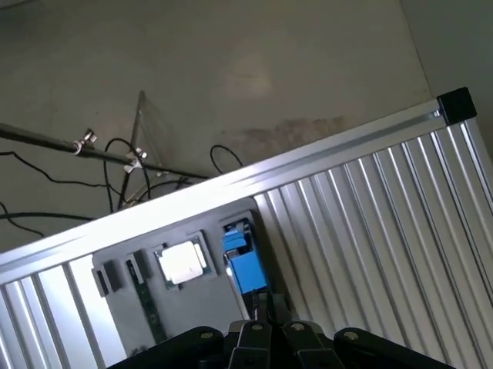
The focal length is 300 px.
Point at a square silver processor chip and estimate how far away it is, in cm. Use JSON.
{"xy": [182, 261], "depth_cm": 34.8}
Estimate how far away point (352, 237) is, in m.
0.376
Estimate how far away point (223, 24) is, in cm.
124.1
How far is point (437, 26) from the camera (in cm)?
111.5
